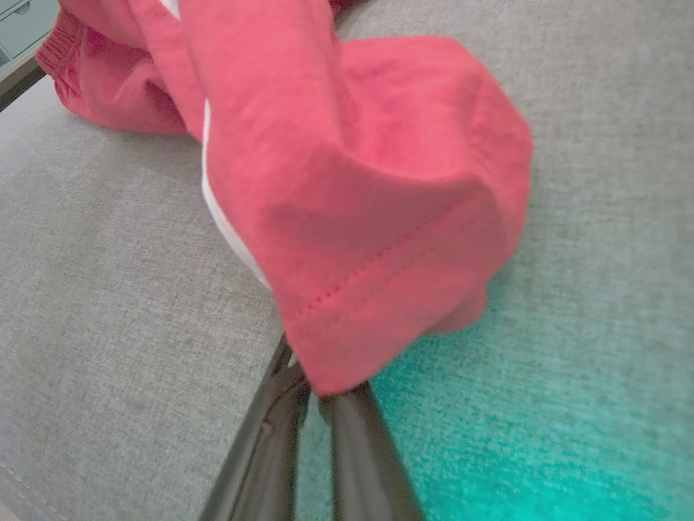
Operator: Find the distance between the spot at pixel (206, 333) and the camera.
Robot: That's 4.7 inches.
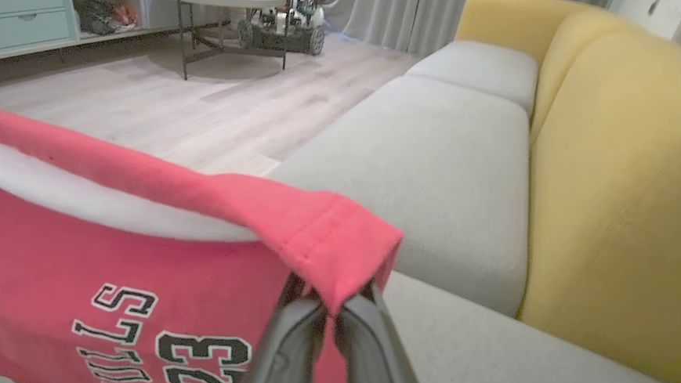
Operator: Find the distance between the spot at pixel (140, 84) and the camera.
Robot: That's 82.9 inches.
